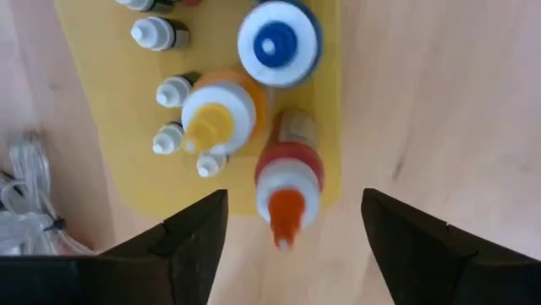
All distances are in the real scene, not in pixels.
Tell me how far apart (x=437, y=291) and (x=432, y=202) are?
17.4 cm

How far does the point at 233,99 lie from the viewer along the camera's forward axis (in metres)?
0.110

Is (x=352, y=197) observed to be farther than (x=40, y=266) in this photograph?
Yes

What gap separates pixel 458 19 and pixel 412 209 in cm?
14.7

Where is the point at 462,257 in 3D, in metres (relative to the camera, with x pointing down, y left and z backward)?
(0.021, -0.040, -0.056)

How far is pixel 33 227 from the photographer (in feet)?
0.676

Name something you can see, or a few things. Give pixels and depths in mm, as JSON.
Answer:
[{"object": "blue-topped bottle", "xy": [277, 44], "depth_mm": 89}, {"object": "yellow tray", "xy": [101, 101], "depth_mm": 208}]

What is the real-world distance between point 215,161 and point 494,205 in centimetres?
21.4

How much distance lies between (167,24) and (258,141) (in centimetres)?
9.6

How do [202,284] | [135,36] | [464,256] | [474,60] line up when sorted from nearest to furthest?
[464,256] < [202,284] < [135,36] < [474,60]

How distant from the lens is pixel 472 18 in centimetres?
16.4

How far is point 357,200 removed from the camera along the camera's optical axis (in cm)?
22.0

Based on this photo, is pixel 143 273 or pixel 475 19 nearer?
pixel 143 273

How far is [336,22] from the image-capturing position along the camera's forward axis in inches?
6.79

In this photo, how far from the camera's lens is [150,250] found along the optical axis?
0.060m

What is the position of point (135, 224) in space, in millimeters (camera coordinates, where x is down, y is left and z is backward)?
(63, 127, -251)

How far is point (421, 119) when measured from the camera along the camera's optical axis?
0.624 feet

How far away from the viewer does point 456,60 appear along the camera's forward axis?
0.174 m
